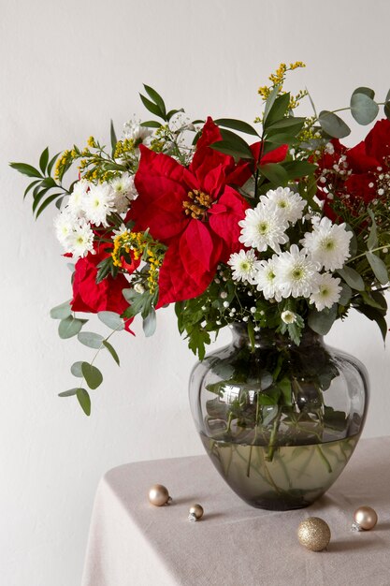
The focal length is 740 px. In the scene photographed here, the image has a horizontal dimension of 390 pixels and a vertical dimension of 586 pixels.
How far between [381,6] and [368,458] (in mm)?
933

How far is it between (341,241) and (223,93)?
812mm

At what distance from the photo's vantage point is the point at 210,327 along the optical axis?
0.85 metres

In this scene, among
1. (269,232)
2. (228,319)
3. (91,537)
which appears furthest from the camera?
(91,537)

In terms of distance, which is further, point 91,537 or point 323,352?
point 91,537

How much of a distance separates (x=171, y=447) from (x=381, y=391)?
0.46 metres

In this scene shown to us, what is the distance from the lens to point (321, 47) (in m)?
1.49

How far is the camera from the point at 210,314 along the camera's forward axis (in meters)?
0.85

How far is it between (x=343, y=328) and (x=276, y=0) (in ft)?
2.22

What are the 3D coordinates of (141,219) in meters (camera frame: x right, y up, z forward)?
(-0.06, 0.08, 0.77)

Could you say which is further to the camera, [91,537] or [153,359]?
[153,359]

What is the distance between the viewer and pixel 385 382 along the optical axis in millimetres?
1553

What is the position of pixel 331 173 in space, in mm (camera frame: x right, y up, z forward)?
(157, 137, 848)

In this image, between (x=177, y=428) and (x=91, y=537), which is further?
(x=177, y=428)

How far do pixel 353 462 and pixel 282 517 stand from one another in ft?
0.85

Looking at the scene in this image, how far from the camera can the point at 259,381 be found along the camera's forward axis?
0.84 m

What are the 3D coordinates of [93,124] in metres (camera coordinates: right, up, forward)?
(-0.19, 0.32, 1.39)

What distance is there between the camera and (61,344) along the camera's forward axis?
1417 mm

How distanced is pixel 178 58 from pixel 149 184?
739 mm

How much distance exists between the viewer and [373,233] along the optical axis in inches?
28.9

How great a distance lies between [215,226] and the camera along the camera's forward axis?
2.44ft

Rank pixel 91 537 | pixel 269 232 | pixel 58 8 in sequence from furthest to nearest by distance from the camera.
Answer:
pixel 58 8 > pixel 91 537 > pixel 269 232

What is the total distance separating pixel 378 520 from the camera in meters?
0.90
